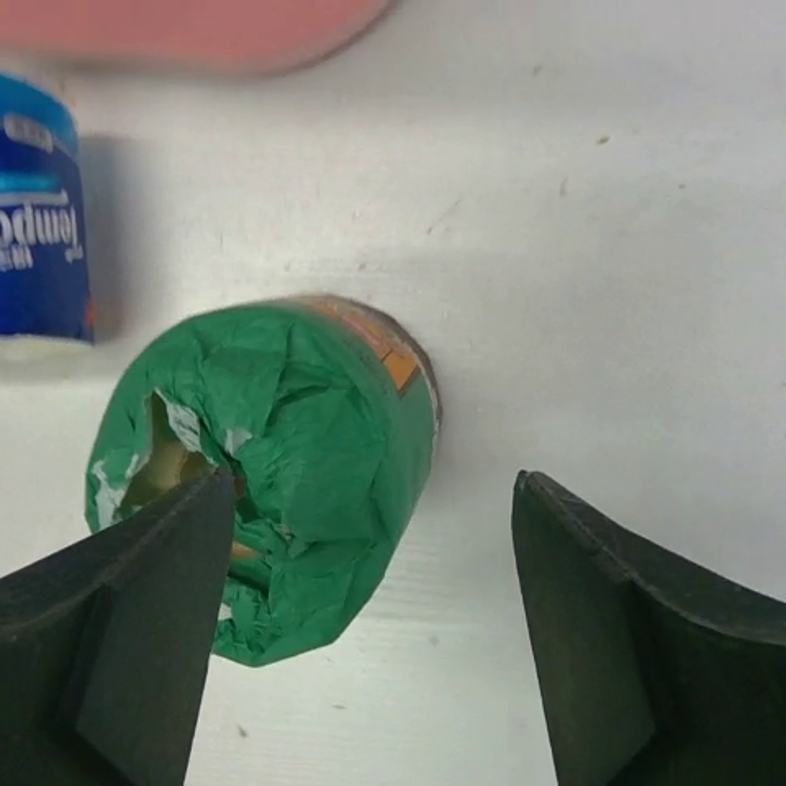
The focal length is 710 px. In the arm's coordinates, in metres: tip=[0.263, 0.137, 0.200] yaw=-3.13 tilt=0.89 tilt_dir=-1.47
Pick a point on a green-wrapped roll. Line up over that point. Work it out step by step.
Green-wrapped roll: pixel (280, 392)
Spot straight below the gripper: (401, 454)
Gap right in the picture ≈ -0.032 m
Gap up in the picture ≈ 0.018 m
Picture right, in the arm's axes = (cos(yaw), sin(yaw)) = (cos(-3.13), sin(-3.13)) = (-1.000, -0.012)
Picture up, in the arm's axes = (-sin(yaw), cos(yaw)) = (0.012, -1.000)
Move = gap right × picture right + gap up × picture up = -0.032 × (-1.000, -0.012) + 0.018 × (0.012, -1.000) = (0.032, -0.018) m
New position = tip + move = (0.263, 0.137) + (0.032, -0.018) = (0.295, 0.119) m
Length of the move = √(0.032² + (-0.018)²) = 0.037 m
Lined up already (within 0.02 m)? 0.037 ≥ 0.02, so no
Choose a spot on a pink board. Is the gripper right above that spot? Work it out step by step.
Pink board: pixel (233, 36)
Spot straight below the gripper: (401, 454)
Gap right in the picture ≈ -0.085 m
Gap up in the picture ≈ 0.184 m
Picture right, in the arm's axes = (cos(yaw), sin(yaw)) = (cos(-3.13), sin(-3.13)) = (-1.000, -0.012)
Picture up, in the arm's axes = (-sin(yaw), cos(yaw)) = (0.012, -1.000)
Move = gap right × picture right + gap up × picture up = -0.085 × (-1.000, -0.012) + 0.184 × (0.012, -1.000) = (0.087, -0.183) m
New position = tip + move = (0.263, 0.137) + (0.087, -0.183) = (0.350, -0.046) m
Length of the move = √(0.087² + (-0.183)²) = 0.203 m
Lined up (within 0.02 m)? 0.203 ≥ 0.02, so no
